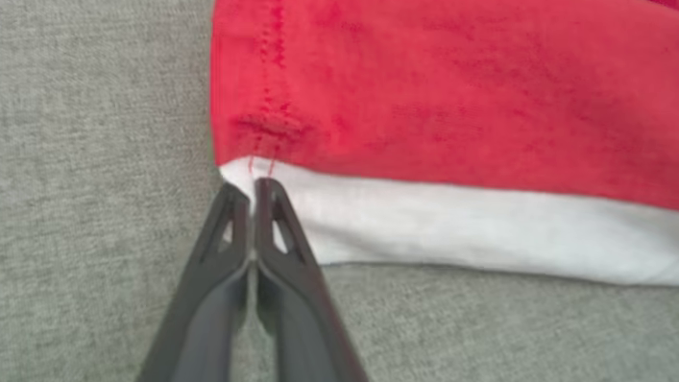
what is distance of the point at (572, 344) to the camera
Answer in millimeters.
137 mm
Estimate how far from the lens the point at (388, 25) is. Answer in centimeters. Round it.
11 cm
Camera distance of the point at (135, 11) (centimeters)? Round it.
12 cm
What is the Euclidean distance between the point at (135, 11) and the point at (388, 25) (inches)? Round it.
3 in
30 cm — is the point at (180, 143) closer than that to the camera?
Yes
